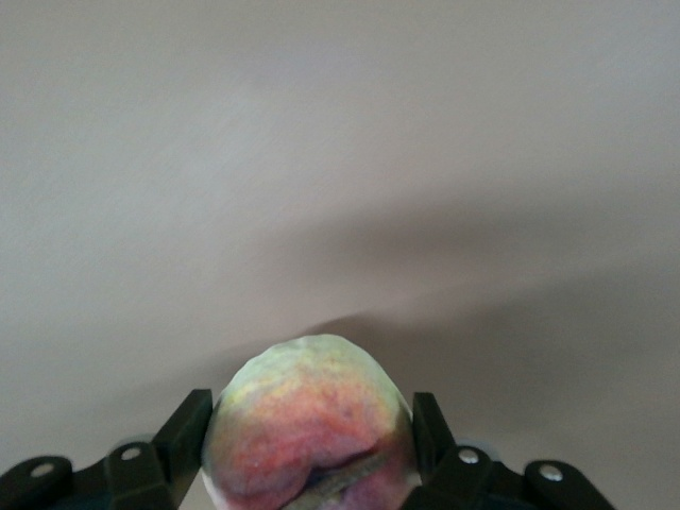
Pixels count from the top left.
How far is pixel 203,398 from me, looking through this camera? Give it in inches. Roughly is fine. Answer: approx. 6 inches
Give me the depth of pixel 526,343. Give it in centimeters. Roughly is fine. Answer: approx. 20 centimeters
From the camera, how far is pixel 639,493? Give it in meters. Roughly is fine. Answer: approx. 0.21 meters
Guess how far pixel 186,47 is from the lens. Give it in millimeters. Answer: approx. 184 millimeters
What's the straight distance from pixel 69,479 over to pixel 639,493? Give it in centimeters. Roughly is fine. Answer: approx. 25 centimeters
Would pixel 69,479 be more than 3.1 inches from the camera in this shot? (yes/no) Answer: yes
